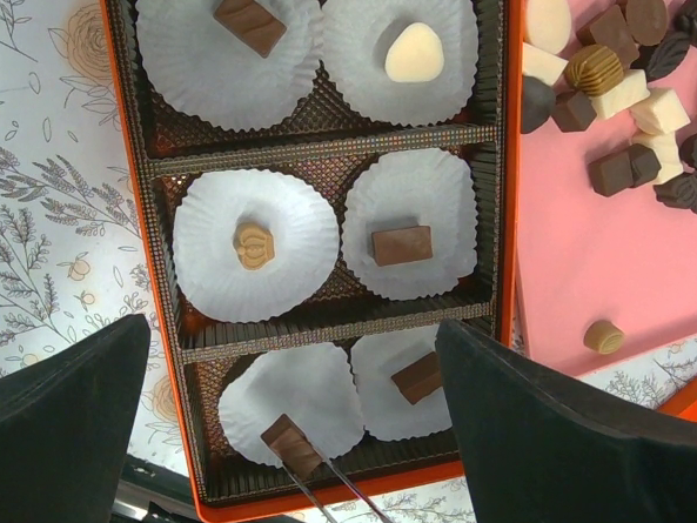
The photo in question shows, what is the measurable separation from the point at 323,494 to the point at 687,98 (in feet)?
1.159

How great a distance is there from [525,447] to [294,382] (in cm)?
25.7

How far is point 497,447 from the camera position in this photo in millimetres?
109

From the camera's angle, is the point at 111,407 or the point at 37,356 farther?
the point at 37,356

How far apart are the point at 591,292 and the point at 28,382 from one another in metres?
0.380

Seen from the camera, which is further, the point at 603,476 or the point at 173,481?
the point at 173,481

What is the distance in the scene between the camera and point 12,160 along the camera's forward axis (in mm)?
263

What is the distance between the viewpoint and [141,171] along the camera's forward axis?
23.9cm

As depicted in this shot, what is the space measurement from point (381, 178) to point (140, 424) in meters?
0.226

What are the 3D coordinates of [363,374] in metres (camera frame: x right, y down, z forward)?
(0.009, 0.077, 0.348)

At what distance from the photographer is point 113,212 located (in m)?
0.285

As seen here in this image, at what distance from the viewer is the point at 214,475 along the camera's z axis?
1.042 feet

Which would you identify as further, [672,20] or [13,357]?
[672,20]

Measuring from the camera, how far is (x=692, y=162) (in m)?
0.357

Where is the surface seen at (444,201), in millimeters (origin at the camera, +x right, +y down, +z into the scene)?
(58, -37, 318)

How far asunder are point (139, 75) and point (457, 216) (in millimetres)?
199

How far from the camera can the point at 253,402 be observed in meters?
0.334

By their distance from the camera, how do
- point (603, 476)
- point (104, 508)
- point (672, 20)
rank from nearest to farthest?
point (603, 476) < point (104, 508) < point (672, 20)

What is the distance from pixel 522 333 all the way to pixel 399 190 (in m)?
0.151

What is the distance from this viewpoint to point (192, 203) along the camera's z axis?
0.279m

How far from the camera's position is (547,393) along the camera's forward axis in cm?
9.4

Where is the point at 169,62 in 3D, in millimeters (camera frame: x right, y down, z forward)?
(-93, -103, 255)

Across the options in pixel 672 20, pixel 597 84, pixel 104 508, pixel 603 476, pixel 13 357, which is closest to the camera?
pixel 603 476
